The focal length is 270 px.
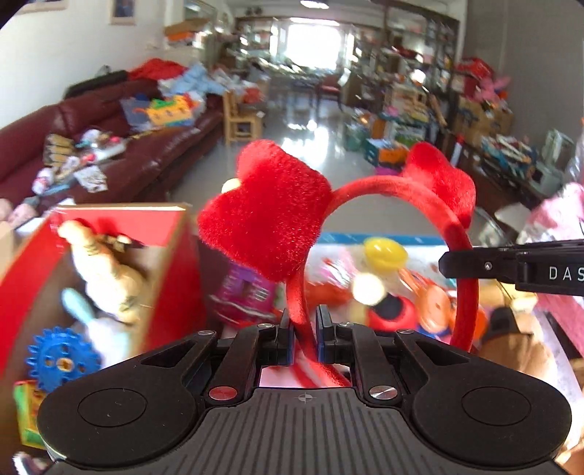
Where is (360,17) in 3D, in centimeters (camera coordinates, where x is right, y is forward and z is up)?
(114.0, 393.6, 462.2)

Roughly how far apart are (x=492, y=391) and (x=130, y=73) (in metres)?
2.88

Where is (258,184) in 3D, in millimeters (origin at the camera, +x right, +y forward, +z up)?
(-20, 116, 27)

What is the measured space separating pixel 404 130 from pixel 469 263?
2967mm

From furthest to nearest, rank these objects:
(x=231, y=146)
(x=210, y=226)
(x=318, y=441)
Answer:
(x=231, y=146) > (x=210, y=226) > (x=318, y=441)

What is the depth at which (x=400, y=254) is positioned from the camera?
0.59m

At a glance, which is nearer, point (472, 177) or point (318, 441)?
point (318, 441)

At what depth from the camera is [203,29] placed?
2.19m

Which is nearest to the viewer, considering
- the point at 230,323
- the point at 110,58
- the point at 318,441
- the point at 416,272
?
the point at 318,441

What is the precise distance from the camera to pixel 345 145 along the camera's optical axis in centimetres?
272.9

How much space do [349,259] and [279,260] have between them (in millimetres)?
348

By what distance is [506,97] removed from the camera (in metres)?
1.67

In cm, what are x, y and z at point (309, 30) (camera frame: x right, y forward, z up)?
(11.2, 429.8, 443.8)

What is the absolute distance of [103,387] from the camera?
0.168ft

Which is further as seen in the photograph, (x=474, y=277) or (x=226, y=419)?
(x=474, y=277)

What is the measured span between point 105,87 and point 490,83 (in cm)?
328.7

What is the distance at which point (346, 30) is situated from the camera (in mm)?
4234

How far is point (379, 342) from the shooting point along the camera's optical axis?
86mm

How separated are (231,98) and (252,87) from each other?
1.275ft

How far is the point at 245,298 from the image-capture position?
17.23 inches

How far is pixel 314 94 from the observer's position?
181.91 inches

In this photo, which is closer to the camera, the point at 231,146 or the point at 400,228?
the point at 400,228

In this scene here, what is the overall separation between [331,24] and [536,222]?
5.79 meters
